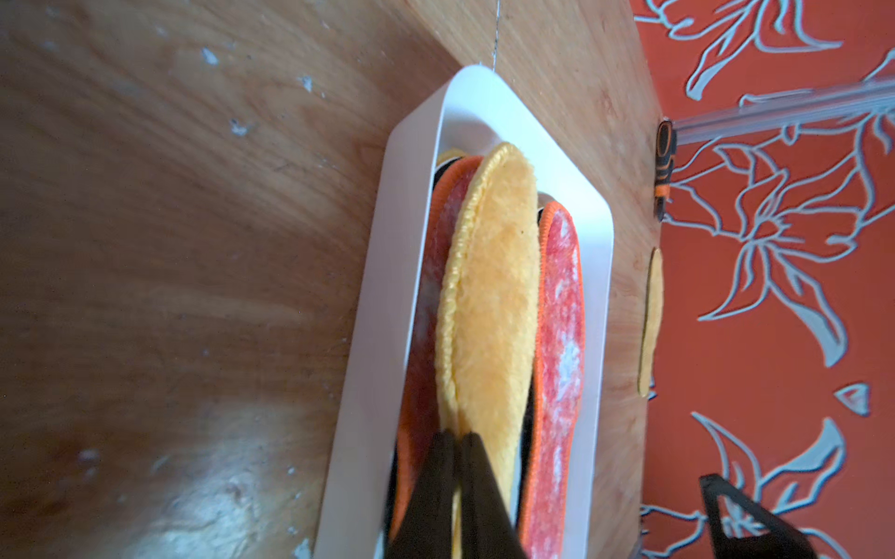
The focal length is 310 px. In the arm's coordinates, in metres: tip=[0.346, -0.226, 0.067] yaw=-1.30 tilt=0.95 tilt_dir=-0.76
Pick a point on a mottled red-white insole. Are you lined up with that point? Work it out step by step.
Mottled red-white insole: at (557, 381)
Going straight down, the gripper lands at: (361, 401)
Offset right in the image ≈ 0.120 m
Offset up in the image ≈ -0.019 m, ignoring height (the point only appears above the landing spot because of the viewpoint)
Image right, in the arm's axes = (cos(yaw), sin(yaw)) = (cos(-1.30), sin(-1.30)) = (0.267, -0.964)
Image up, in the arm's axes = (-sin(yaw), cos(yaw)) = (0.964, 0.267)
Move = offset right · image right + offset up · image up = 0.120 · (0.267, -0.964) + (-0.019) · (0.964, 0.267) = (0.014, -0.121) m
Target = tip + move = (0.346, -0.226) + (0.014, -0.121) = (0.360, -0.347) m
Length of the move = √(0.014² + (-0.121)²) = 0.122 m
Lined up (within 0.02 m)? 0.122 ≥ 0.02, so no
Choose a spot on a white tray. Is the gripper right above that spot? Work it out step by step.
White tray: at (473, 115)
Going straight down, the gripper lands at: (361, 401)
Offset right in the image ≈ 0.036 m
Offset up in the image ≈ 0.109 m
Image right, in the arm's axes = (cos(yaw), sin(yaw)) = (cos(-1.30), sin(-1.30)) = (0.267, -0.964)
Image up, in the arm's axes = (-sin(yaw), cos(yaw)) = (0.964, 0.267)
Move = offset right · image right + offset up · image up = 0.036 · (0.267, -0.964) + 0.109 · (0.964, 0.267) = (0.115, -0.006) m
Target = tip + move = (0.346, -0.226) + (0.115, -0.006) = (0.461, -0.232) m
Length of the move = √(0.115² + (-0.006)²) = 0.115 m
Lined up (within 0.02 m)? 0.115 ≥ 0.02, so no
